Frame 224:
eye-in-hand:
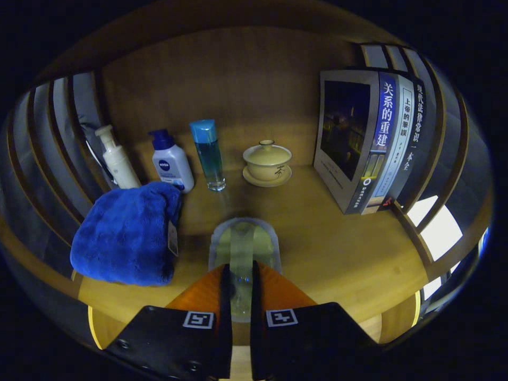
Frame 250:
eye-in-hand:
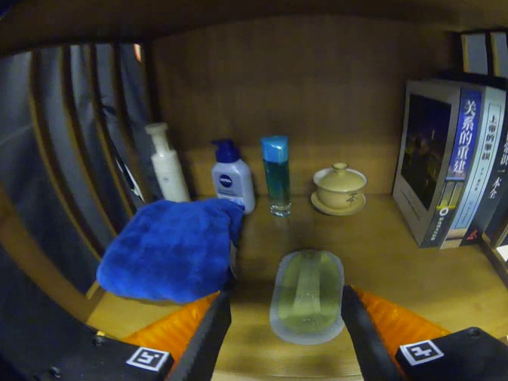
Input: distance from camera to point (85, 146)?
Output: The camera sees point (85, 146) at a depth of 10.8 inches.
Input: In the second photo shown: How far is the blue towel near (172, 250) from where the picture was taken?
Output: The blue towel near (172, 250) appears at a camera distance of 9.5 inches.
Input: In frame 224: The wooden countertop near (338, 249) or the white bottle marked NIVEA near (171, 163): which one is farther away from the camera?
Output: Comparing the wooden countertop near (338, 249) with the white bottle marked NIVEA near (171, 163), the object at greater depth is the white bottle marked NIVEA.
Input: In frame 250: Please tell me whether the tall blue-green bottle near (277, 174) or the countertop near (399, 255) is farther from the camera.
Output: Of the tall blue-green bottle near (277, 174) and the countertop near (399, 255), the one with the larger depth is the tall blue-green bottle.
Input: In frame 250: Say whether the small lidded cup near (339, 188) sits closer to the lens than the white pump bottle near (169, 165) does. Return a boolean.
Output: True
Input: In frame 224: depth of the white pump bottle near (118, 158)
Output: The distance between the lens and the white pump bottle near (118, 158) is 10.0 inches.
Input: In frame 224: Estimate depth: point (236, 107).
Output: Along the camera's viewing axis, point (236, 107) is 10.7 inches out.
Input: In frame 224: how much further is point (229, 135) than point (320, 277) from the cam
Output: The distance from the camera to point (229, 135) exceeds that to point (320, 277) by 6.5 inches.
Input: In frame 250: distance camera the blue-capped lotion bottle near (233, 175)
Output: The blue-capped lotion bottle near (233, 175) appears at a camera distance of 14.7 inches.
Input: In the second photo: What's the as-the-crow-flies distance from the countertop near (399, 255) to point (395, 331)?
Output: The estimated distance from point (395, 331) to the countertop near (399, 255) is 8.0 inches.
